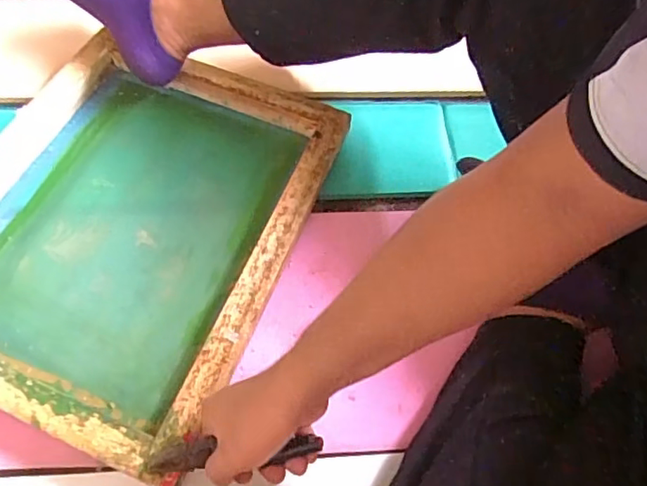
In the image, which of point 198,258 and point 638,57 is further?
point 198,258

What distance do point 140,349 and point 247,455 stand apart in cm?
18.1

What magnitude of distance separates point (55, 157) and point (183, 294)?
0.237 metres

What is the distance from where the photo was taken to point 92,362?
55.1cm

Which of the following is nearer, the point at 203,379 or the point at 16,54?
the point at 203,379

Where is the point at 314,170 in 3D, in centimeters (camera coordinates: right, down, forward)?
(-1.3, -8.5, 64.5)

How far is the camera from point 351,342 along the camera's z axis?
0.422 m

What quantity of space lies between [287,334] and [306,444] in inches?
5.19

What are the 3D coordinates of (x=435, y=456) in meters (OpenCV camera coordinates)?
(0.098, 0.189, 0.514)

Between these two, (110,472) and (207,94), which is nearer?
(110,472)

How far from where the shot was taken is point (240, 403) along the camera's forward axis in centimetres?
44.7

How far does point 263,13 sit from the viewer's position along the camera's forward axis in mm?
619

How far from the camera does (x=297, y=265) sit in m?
0.626

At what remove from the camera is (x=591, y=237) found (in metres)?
0.352

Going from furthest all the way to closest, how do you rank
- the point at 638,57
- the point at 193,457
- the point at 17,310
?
the point at 17,310 → the point at 193,457 → the point at 638,57

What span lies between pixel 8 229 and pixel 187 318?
231mm

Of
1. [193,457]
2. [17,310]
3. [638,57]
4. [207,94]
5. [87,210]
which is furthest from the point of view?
[207,94]

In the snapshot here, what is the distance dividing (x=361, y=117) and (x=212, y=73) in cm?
20.2

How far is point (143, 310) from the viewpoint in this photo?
0.581 meters

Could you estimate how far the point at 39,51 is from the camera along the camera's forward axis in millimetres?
743

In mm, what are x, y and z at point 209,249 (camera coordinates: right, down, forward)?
(-130, 7, 622)

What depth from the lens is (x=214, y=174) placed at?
0.667 m

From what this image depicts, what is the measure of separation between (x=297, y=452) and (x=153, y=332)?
195 millimetres
